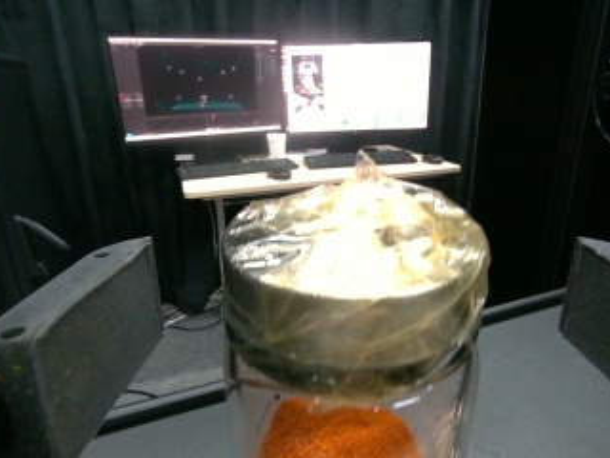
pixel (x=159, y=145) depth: 191 centimetres
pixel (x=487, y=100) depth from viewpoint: 120 centimetres
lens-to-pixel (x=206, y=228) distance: 206 centimetres
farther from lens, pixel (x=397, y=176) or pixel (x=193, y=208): Pixel (x=193, y=208)
